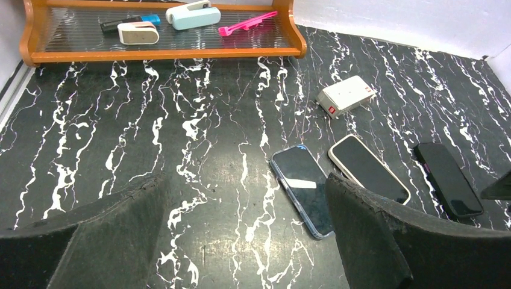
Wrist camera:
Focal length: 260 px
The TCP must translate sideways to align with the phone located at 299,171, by 8 cm right.
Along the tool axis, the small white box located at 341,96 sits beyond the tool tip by 31 cm.
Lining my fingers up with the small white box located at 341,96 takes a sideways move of 18 cm right.
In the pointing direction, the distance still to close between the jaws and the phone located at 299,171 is 16 cm.
